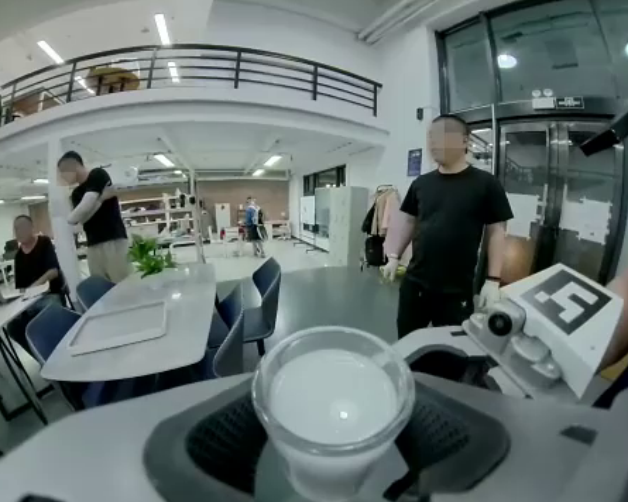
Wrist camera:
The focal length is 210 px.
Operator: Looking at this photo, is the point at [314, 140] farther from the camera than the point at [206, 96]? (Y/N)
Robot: Y
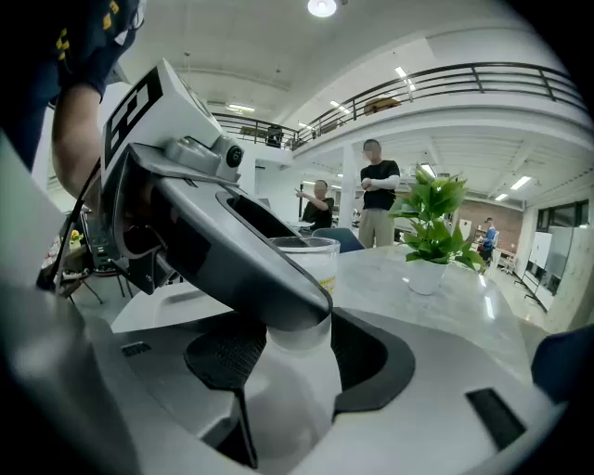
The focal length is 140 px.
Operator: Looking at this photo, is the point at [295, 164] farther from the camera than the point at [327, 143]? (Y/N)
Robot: Y
